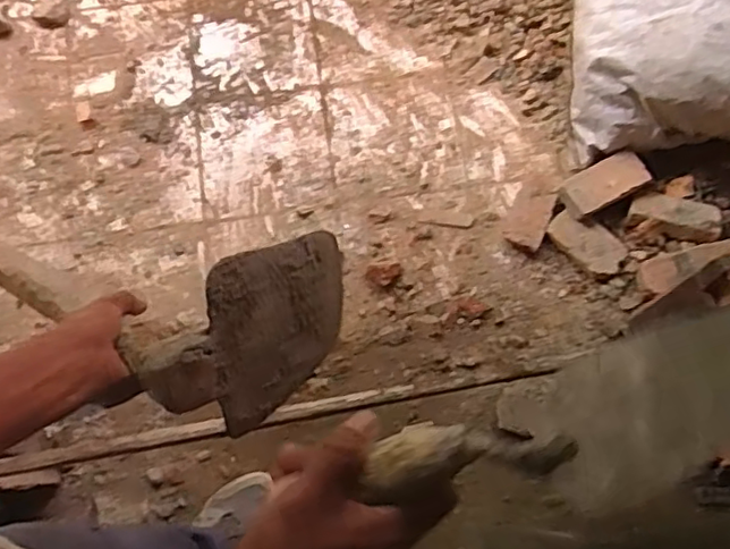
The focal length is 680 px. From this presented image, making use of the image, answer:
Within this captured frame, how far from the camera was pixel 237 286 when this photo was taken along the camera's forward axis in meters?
0.55

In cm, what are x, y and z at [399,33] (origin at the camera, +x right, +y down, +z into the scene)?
(8.1, -56.2, 158.6)

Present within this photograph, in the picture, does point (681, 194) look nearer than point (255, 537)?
No

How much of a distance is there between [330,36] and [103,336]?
122.1 centimetres

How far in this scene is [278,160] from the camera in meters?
1.52

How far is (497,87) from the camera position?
5.065 ft

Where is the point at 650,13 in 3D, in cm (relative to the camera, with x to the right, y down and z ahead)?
(54.4, -49.8, 129.6)

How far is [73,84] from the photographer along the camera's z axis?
1.57 m

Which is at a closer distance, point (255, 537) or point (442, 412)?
point (255, 537)

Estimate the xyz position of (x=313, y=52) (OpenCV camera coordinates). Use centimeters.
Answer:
(-12.0, -51.7, 158.7)

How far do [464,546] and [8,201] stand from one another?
1.20 meters

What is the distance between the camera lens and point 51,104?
1.56m

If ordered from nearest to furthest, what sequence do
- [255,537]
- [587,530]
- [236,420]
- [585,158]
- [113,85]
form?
[255,537] < [236,420] < [587,530] < [585,158] < [113,85]

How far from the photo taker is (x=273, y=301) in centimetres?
58.5

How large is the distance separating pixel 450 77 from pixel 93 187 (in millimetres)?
842

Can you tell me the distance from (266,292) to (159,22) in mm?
1270

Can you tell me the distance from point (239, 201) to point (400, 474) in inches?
47.47

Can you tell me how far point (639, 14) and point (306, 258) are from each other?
1024mm

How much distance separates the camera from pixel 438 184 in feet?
4.91

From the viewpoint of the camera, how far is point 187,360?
514mm

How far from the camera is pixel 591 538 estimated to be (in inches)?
48.02

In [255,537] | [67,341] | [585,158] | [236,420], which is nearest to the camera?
[255,537]

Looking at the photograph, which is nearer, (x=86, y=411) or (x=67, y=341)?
(x=67, y=341)
